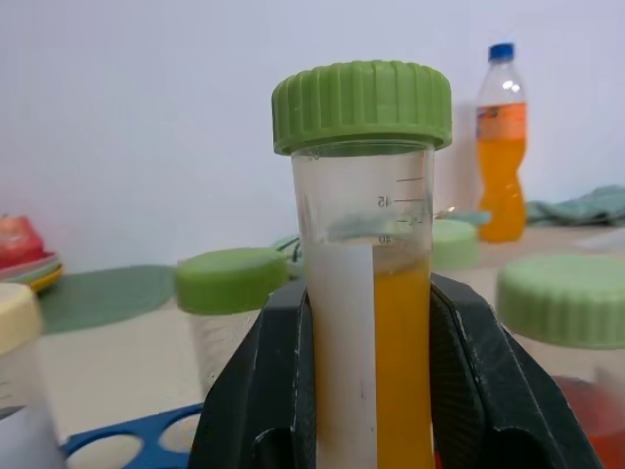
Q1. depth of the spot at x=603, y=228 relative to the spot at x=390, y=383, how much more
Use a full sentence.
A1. From the viewpoint, the spot at x=603, y=228 is farther than the spot at x=390, y=383 by approximately 20.0 inches.

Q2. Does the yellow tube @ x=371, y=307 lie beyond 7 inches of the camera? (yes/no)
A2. no

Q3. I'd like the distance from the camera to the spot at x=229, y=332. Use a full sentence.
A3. The depth at the spot at x=229, y=332 is 5.1 inches.

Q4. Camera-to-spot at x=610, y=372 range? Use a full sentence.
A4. The z-distance from the camera to the spot at x=610, y=372 is 3.6 inches.

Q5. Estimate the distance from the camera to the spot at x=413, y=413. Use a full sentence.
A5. The camera is separated from the spot at x=413, y=413 by 3.2 inches.

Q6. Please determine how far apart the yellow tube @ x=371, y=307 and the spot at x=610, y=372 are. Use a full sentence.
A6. The distance of the yellow tube @ x=371, y=307 from the spot at x=610, y=372 is about 2.2 inches.

